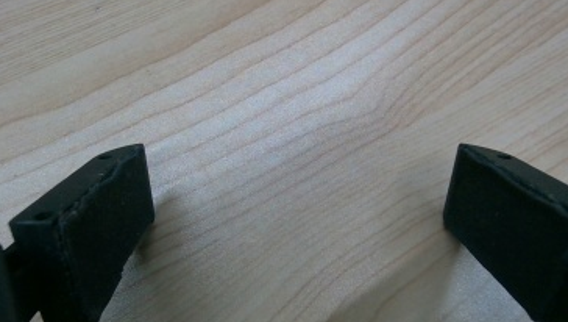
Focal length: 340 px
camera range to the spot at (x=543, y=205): 0.063 m
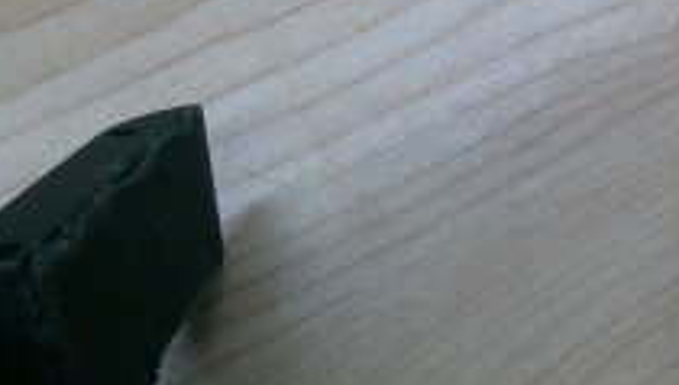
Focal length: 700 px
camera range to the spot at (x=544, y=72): 0.108 m
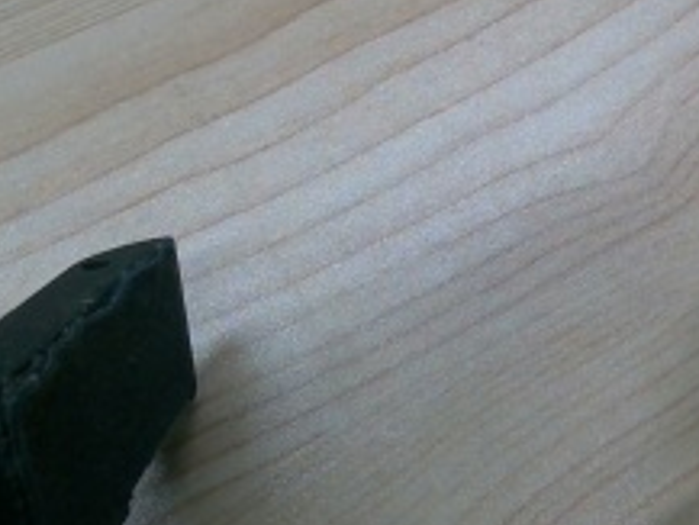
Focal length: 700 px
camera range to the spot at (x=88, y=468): 0.072 m
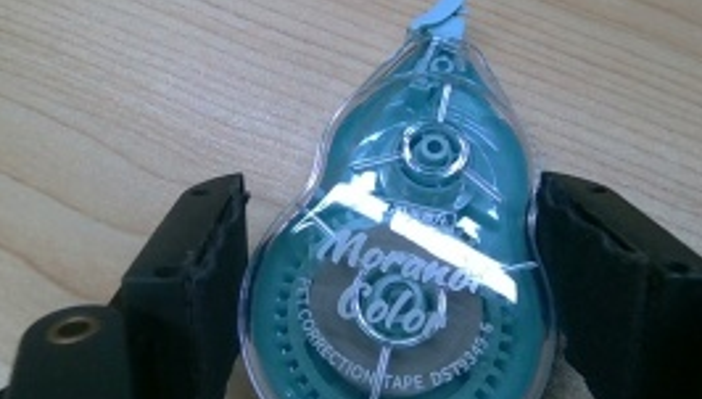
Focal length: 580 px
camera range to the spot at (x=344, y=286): 0.082 m
